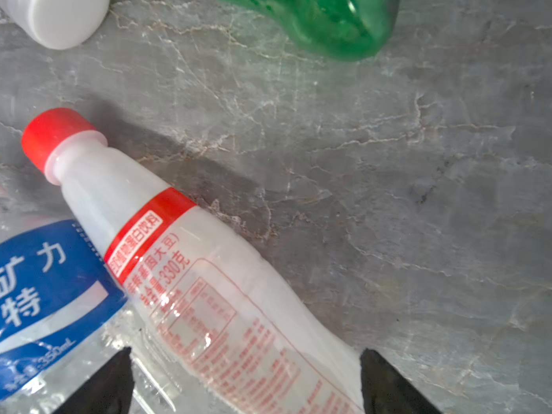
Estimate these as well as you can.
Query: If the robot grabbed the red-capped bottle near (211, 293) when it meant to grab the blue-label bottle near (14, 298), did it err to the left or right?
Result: right
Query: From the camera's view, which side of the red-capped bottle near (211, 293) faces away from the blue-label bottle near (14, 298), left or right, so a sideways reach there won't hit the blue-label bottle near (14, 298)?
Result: right
